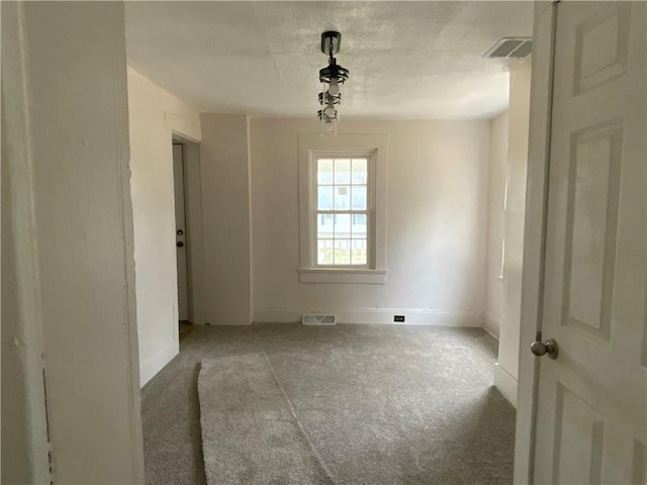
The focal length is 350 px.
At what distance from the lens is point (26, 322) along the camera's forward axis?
1.27 ft

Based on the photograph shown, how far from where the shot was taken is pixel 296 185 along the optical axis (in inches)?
161

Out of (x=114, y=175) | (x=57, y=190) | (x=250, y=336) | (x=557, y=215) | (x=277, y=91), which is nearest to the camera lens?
(x=57, y=190)

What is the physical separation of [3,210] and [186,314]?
4.15 meters

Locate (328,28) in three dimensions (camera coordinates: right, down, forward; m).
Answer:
(0.02, -1.16, 1.92)

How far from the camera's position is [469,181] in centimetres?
404

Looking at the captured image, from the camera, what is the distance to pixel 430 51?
2209mm

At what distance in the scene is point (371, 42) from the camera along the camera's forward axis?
2084 mm

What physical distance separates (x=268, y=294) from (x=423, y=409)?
2.31 meters

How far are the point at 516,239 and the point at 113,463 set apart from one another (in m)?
2.61

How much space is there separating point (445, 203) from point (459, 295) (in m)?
1.09

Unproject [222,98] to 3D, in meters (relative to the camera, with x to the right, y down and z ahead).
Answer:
(-0.93, -1.33, 3.25)

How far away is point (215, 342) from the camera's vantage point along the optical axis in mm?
3623

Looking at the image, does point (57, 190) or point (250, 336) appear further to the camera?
point (250, 336)

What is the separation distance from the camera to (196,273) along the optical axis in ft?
13.2

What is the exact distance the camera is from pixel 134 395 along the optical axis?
2.06 ft

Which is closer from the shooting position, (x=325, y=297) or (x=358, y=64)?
(x=358, y=64)

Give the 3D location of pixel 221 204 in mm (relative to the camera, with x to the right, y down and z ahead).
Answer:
(-1136, -424, 3955)

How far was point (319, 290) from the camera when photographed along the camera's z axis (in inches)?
166

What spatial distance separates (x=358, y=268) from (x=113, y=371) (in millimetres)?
3764

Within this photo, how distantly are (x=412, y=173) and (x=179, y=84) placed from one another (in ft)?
8.35

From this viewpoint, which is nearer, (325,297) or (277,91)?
(277,91)

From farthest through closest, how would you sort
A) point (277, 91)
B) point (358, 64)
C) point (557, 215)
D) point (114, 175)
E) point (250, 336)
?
point (250, 336) > point (277, 91) > point (358, 64) > point (557, 215) > point (114, 175)
